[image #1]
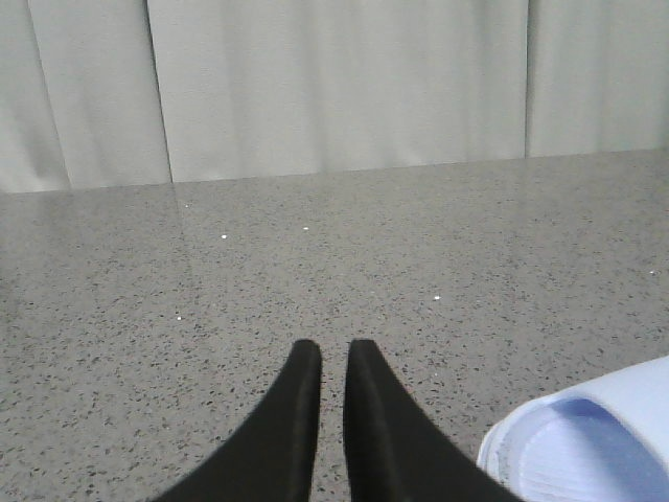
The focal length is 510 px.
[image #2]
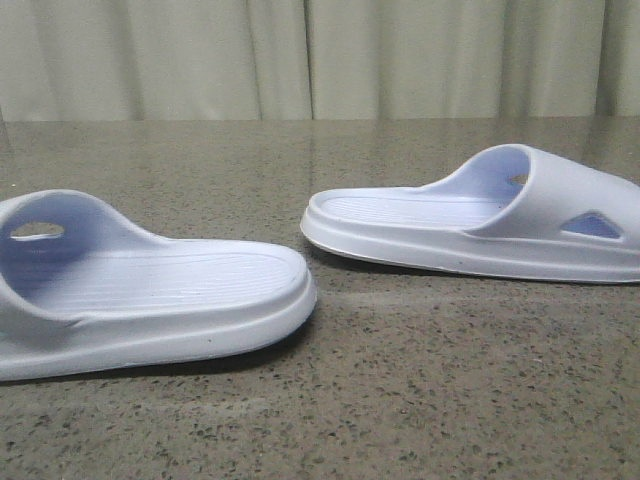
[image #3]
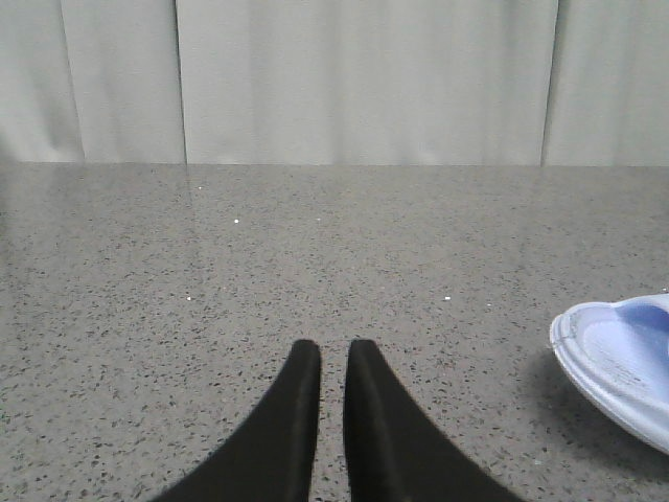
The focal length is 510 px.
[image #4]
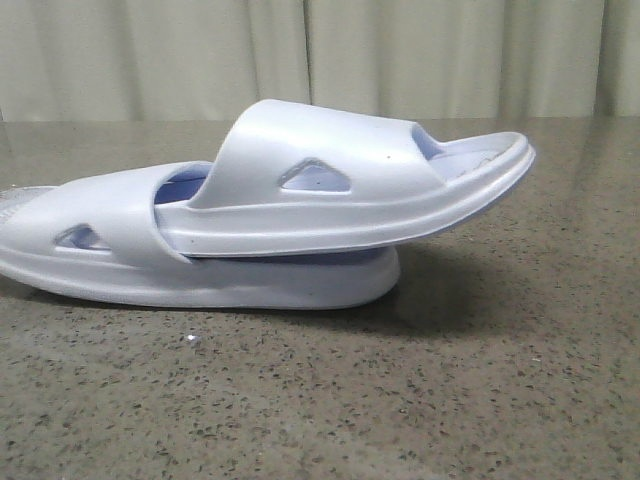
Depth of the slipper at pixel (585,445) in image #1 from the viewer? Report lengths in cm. The depth is 19.2 centimeters.
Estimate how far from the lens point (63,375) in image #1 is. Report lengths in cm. Approximately 28.2 centimeters.
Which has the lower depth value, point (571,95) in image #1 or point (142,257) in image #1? Should be point (142,257) in image #1.
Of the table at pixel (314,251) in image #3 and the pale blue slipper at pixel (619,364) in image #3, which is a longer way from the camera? Looks like the table.
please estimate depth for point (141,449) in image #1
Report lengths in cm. 22.8 centimeters.
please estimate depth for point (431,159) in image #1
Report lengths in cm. About 63.1 centimeters.
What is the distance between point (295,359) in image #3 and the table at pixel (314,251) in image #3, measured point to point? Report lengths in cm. Best guess: 30.2 centimeters.
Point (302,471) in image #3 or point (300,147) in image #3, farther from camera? Farther: point (300,147) in image #3
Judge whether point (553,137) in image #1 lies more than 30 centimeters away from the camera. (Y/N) Y
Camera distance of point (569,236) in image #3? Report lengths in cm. About 43.4 centimeters.
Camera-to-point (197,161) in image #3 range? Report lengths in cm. Roughly 61.8 centimeters from the viewpoint.
